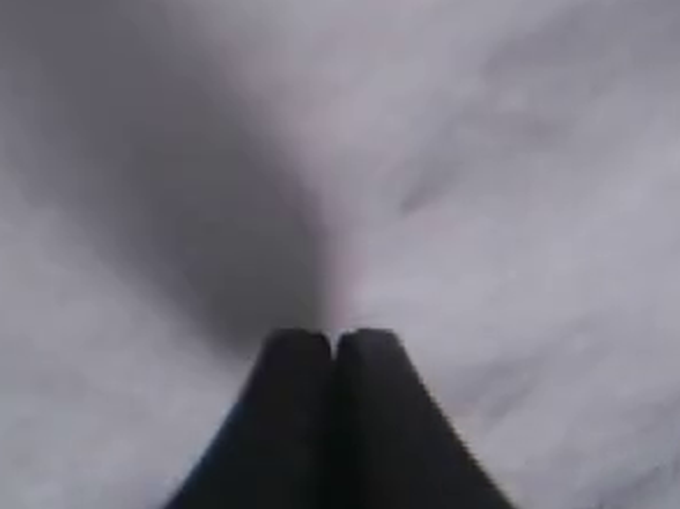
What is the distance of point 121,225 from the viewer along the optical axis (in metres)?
0.113

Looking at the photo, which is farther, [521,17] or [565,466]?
[565,466]

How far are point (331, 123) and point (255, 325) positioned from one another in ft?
0.075

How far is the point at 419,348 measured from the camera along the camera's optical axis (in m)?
0.131

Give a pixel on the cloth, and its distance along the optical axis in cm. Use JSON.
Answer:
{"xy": [630, 52], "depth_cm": 11.9}

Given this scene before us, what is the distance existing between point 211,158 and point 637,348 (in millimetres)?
56

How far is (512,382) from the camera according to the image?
0.441 ft

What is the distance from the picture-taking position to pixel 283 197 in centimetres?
11.7

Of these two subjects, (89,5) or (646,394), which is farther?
(646,394)

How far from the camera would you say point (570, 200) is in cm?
12.6

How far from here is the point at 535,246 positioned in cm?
12.8

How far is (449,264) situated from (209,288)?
1.06 inches

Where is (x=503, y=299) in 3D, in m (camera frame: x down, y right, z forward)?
(0.005, 0.018, 0.130)

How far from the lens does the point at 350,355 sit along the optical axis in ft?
0.363

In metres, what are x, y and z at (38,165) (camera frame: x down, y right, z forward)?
(-0.008, -0.029, 0.109)

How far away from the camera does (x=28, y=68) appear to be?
105 mm

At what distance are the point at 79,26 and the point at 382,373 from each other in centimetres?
4.3
